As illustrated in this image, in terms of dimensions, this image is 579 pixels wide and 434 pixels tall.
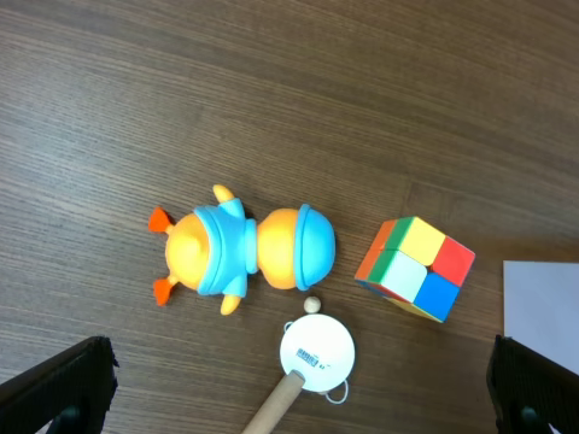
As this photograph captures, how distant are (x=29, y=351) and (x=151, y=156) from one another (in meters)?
0.14

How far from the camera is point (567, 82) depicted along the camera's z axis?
331mm

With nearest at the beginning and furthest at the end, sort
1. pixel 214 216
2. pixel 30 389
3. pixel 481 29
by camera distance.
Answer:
pixel 30 389 → pixel 214 216 → pixel 481 29

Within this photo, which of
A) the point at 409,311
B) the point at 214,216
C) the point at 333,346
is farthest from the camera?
the point at 409,311

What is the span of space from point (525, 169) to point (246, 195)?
23.1 centimetres

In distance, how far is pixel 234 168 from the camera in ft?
0.91

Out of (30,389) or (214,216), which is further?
(214,216)

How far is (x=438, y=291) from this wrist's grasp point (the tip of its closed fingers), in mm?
172

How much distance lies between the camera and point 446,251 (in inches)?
9.60

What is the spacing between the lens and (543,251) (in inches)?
12.32

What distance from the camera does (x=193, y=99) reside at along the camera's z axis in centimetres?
27.7

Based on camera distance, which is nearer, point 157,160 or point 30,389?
point 30,389

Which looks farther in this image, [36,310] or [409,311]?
[409,311]

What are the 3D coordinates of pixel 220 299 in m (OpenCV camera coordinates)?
(-0.047, 0.056, 0.268)

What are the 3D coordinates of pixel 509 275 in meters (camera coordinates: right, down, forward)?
(0.174, 0.046, 0.301)

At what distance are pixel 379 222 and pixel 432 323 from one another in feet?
0.28

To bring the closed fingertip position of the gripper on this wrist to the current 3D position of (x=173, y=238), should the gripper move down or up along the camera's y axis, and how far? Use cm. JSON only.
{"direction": "up", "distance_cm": 2.2}

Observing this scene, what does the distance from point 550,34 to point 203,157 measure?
0.32 meters

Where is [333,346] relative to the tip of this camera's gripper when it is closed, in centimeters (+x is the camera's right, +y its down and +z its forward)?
(2.7, 5.3, 16.5)

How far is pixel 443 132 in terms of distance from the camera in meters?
0.31

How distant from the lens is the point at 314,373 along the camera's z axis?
25.8cm

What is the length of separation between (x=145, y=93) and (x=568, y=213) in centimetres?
34.8

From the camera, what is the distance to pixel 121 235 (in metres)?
0.26

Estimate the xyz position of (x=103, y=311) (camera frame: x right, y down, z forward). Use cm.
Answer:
(-12.0, 6.1, 25.6)

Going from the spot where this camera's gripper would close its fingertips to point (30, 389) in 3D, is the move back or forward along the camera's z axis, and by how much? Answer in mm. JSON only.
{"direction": "back", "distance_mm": 26}

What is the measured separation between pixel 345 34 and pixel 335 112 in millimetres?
64

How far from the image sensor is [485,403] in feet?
0.96
